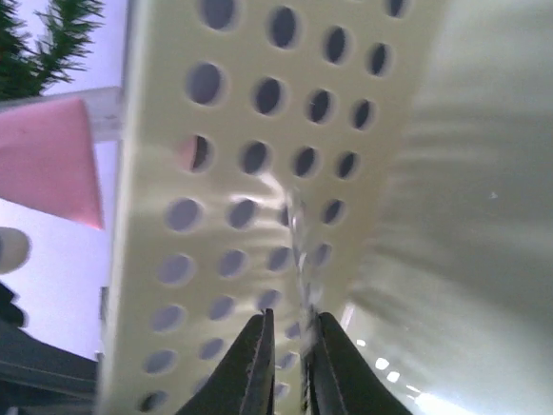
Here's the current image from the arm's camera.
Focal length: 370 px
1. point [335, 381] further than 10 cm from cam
Nope
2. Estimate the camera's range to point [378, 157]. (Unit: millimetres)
110 mm
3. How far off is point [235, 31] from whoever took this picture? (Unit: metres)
0.077 m
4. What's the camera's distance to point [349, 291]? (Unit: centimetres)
13.3 cm
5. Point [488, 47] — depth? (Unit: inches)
4.2 in
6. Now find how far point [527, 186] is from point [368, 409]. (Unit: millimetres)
84 mm
